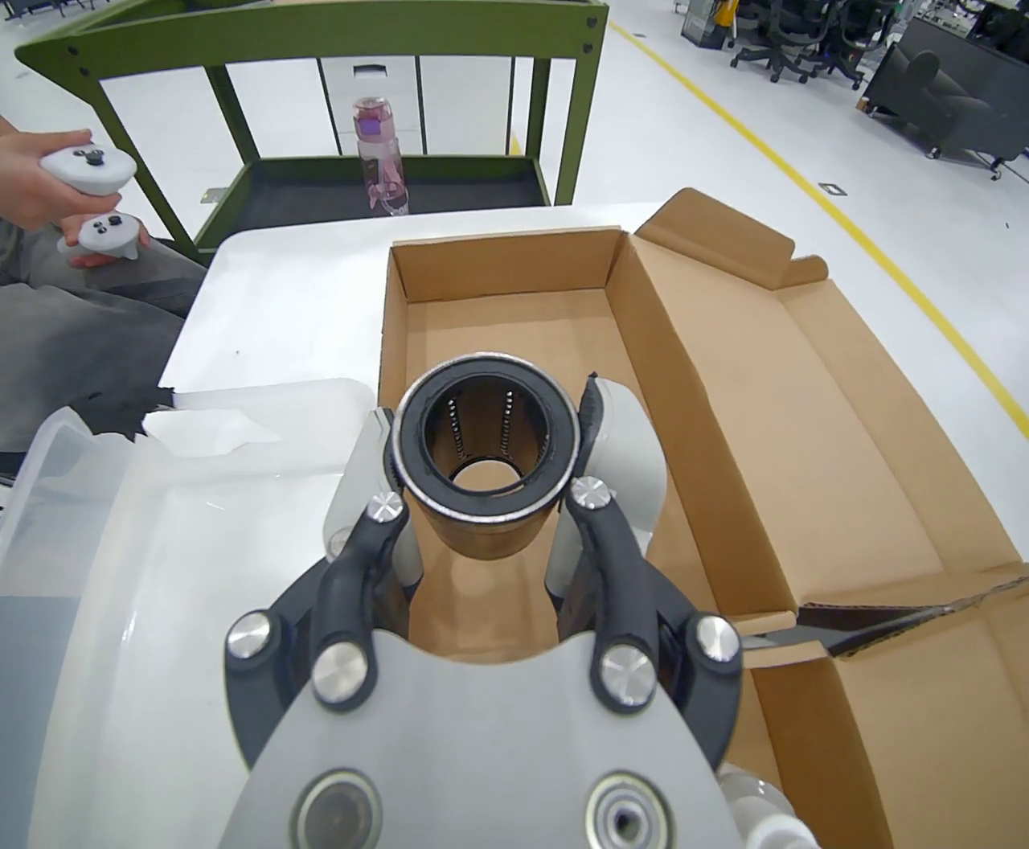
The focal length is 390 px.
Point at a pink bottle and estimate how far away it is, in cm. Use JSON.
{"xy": [376, 154], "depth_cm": 67.3}
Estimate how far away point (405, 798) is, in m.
0.044
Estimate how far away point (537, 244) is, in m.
0.350
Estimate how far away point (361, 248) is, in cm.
44.4
